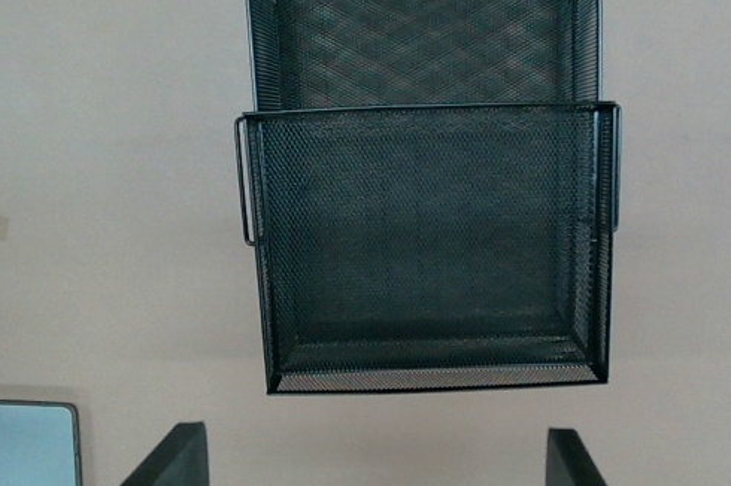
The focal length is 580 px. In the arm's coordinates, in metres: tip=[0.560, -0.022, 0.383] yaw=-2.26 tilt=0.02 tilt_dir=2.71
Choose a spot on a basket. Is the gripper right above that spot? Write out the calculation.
Basket: at (427, 143)
Spot straight below the gripper: (402, 236)
Gap right in the picture ≈ 0.025 m
Gap up in the picture ≈ 0.086 m
Picture right, in the arm's axes = (cos(yaw), sin(yaw)) = (cos(-2.26), sin(-2.26)) = (-0.636, -0.772)
Picture up, in the arm's axes = (-sin(yaw), cos(yaw)) = (0.772, -0.636)
Move = gap right × picture right + gap up × picture up = 0.025 × (-0.636, -0.772) + 0.086 × (0.772, -0.636) = (0.050, -0.074) m
New position = tip + move = (0.560, -0.022) + (0.050, -0.074) = (0.610, -0.096) m
Length of the move = √(0.050² + (-0.074)²) = 0.089 m
Lined up (within 0.02 m)? 0.089 ≥ 0.02, so no
